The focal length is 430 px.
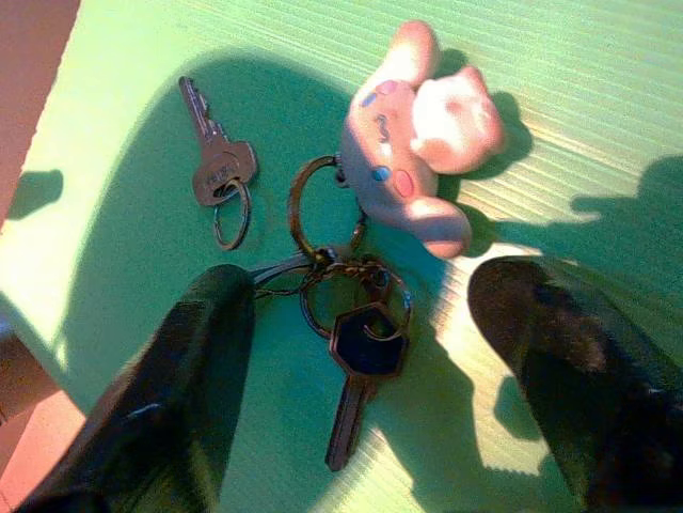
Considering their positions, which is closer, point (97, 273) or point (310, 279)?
point (310, 279)

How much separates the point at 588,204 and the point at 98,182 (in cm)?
18.9

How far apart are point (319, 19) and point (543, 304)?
115 mm

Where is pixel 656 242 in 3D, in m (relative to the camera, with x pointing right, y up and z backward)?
(0.067, 0.002, -0.091)

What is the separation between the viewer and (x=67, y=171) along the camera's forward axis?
203 millimetres

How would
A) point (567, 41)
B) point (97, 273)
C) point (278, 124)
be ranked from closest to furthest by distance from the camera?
point (567, 41), point (278, 124), point (97, 273)

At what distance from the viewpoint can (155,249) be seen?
0.17 meters

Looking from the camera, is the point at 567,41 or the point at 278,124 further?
the point at 278,124

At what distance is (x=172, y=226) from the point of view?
163mm

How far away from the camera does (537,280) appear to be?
7.9 centimetres

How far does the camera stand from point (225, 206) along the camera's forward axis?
150mm

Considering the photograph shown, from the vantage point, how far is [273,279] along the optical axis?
0.13 m

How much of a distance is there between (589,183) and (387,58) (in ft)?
0.18

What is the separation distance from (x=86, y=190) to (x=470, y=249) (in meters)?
0.17

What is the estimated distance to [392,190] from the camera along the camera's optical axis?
0.10 metres

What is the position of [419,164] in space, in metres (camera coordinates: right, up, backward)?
(0.018, 0.020, -0.100)

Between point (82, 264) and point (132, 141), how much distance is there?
5.9 cm

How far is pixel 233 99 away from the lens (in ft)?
0.51

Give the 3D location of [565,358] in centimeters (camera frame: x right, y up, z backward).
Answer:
(3.7, -1.8, -7.2)

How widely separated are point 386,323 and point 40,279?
0.18 meters

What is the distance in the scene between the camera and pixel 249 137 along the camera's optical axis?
0.486ft

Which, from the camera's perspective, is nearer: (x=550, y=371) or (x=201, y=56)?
(x=550, y=371)

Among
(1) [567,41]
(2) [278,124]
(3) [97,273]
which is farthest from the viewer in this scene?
(3) [97,273]
